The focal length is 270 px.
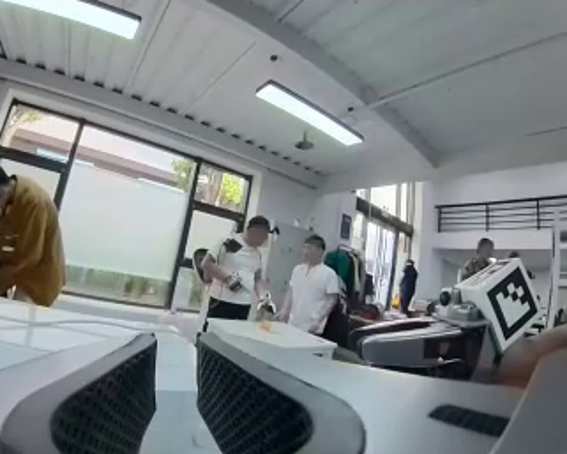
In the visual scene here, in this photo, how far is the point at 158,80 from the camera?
2.356 meters

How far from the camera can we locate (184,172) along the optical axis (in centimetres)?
356.0

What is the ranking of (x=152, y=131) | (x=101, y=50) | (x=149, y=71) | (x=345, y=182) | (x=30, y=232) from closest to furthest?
(x=30, y=232), (x=101, y=50), (x=149, y=71), (x=152, y=131), (x=345, y=182)

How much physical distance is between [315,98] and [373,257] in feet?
15.237

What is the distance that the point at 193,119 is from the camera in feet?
10.451

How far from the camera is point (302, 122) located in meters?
3.177

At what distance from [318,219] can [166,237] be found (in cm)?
272.3

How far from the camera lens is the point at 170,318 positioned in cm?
306.3

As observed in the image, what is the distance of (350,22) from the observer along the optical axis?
169.3 cm

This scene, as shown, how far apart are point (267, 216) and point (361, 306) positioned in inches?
90.28

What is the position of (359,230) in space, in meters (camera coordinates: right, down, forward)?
(1.643, 0.083, 6.094)

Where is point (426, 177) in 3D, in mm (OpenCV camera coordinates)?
(1903, -603, 3585)

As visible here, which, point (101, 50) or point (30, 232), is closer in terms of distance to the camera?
point (30, 232)

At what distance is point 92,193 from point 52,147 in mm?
805

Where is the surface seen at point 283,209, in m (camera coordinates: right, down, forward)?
(0.006, -0.284, 4.451)

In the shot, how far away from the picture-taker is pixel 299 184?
469.2 cm

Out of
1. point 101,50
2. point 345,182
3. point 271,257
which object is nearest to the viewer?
point 101,50

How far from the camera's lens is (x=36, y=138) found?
2.160 m

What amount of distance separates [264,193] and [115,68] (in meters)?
2.756

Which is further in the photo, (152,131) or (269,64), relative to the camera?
(152,131)

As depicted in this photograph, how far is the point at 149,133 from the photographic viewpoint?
9.785 feet

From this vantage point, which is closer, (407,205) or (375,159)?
(375,159)

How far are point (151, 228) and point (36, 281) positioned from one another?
2.282 meters
